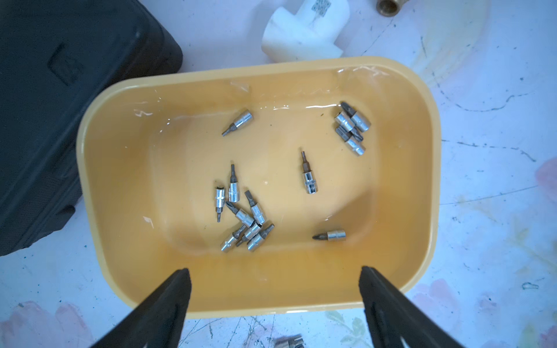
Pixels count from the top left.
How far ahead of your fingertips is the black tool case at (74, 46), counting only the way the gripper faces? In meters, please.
~0.083m
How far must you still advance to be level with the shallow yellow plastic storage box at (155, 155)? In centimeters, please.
~11.3cm
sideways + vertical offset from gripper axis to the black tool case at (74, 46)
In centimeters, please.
left 12.8cm / up 9.8cm
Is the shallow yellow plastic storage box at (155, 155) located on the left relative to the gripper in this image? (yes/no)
yes
